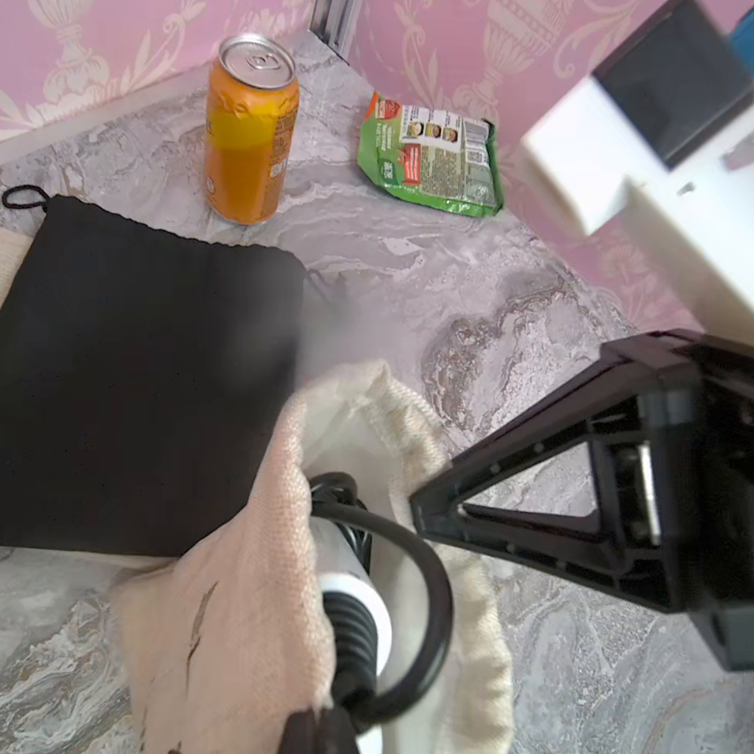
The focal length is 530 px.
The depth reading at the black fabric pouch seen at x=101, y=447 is 0.330m.
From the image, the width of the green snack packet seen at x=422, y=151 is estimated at 0.142m.
